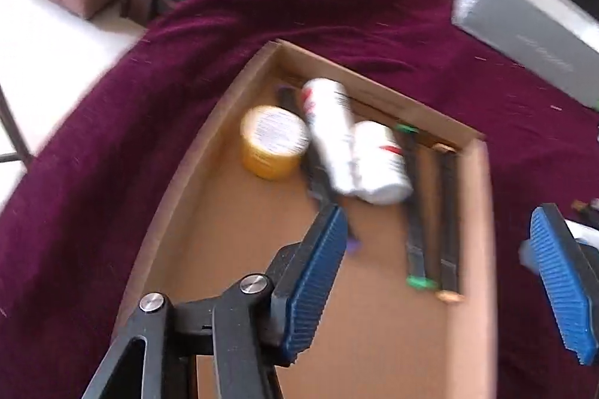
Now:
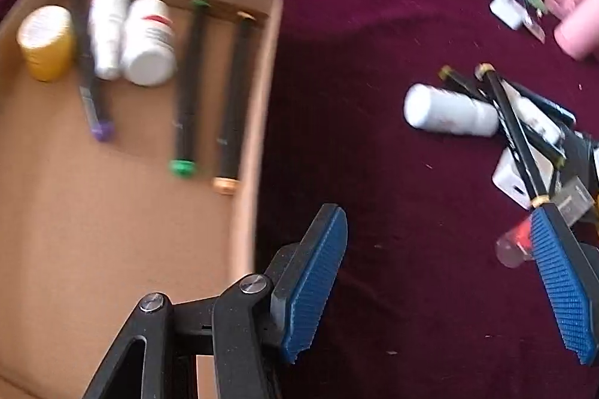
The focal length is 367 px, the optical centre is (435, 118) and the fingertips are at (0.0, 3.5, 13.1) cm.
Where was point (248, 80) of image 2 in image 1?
[456, 208]
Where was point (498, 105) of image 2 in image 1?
out of view
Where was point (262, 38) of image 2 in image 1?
[464, 172]
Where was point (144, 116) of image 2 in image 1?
[377, 233]
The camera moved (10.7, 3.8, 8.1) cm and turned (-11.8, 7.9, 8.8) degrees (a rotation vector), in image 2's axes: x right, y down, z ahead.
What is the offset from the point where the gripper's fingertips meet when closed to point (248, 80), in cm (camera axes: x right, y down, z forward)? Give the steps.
Same point in image 1: (456, 208)
Lens distortion: too large to triangulate
Depth by eye ≈ 21.7 cm
Right of the camera ≈ -12.3 cm
Down from the camera ≈ -2.5 cm
From the fingertips = (right, down, depth) − fingertips = (-12.3, -2.5, 21.7) − (0.0, 3.5, 13.1) = (-12.3, -6.0, 8.6) cm
Between the fingers? no
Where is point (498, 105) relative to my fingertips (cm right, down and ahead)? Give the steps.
Same point in image 1: out of view, so can't triangulate
Depth by eye ≈ 32.1 cm
Right of the camera = (x − centre x) × depth / focal length = (498 − 435) × 32.1 / 367 = 5.5 cm
Down from the camera = (y − centre y) × depth / focal length = (105 − 118) × 32.1 / 367 = -1.1 cm
From the fingertips = (right, down, depth) − fingertips = (5.5, -1.1, 32.1) − (0.0, 3.5, 13.1) = (5.5, -4.6, 19.0) cm
Between the fingers? no
